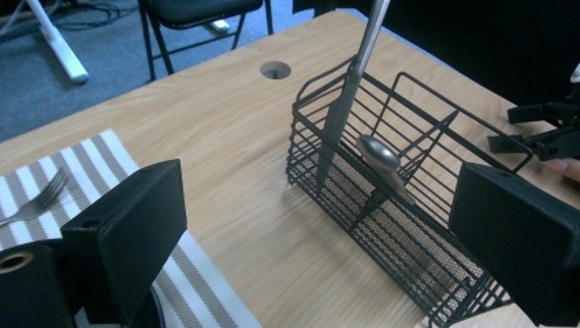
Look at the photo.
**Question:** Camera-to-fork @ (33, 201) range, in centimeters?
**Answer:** 30.4 centimeters

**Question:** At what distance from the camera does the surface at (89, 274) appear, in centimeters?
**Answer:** 5.9 centimeters

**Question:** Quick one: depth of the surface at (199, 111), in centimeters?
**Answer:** 40.8 centimeters

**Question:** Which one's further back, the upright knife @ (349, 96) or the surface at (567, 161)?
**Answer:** The surface at (567, 161)

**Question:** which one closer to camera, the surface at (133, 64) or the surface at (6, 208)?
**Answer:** The surface at (6, 208)

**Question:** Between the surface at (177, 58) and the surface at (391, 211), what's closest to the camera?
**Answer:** The surface at (391, 211)

